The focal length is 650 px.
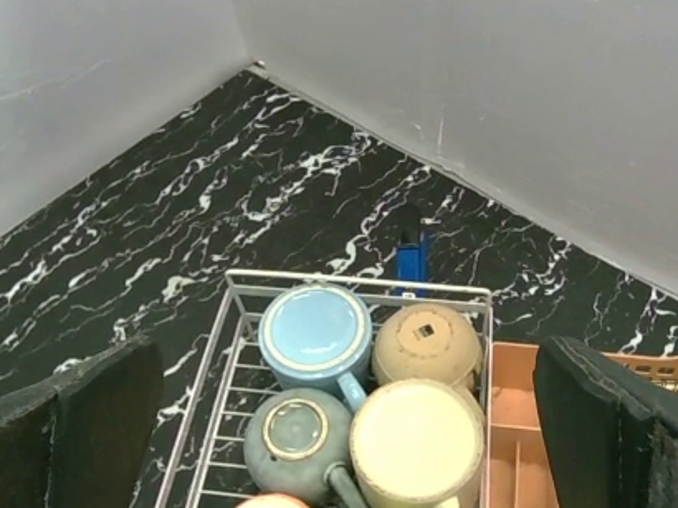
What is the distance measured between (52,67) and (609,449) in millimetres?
927

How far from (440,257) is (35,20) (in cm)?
58.1

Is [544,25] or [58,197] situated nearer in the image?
[544,25]

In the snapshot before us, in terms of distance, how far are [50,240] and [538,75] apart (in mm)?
648

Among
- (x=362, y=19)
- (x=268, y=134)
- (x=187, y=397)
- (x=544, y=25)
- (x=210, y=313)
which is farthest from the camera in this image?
(x=268, y=134)

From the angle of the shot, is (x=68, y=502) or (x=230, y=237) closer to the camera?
(x=68, y=502)

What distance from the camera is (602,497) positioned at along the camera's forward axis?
0.10 m

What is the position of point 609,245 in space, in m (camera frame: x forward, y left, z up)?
(0.754, -0.322, 0.010)

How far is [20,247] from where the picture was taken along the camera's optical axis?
2.895ft

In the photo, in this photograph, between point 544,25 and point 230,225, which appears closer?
point 544,25

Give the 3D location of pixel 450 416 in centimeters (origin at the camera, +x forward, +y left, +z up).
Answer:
(48.7, -8.5, -12.3)

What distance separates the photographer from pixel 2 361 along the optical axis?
0.77 metres

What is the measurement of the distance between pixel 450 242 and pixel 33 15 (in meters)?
0.58

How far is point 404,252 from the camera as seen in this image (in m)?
0.73

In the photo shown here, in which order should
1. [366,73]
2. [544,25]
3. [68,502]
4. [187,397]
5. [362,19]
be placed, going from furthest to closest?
[366,73] → [362,19] → [187,397] → [544,25] → [68,502]

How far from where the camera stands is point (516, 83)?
72.2 cm

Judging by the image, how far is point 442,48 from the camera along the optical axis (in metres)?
0.77

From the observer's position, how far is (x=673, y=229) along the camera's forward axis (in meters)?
0.68

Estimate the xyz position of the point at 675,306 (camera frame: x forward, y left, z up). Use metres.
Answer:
(0.700, -0.377, -0.059)

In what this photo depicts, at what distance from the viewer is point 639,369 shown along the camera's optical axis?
580 millimetres

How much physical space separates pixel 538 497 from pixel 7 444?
562mm

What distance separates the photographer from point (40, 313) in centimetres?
80.7

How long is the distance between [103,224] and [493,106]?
0.53 meters
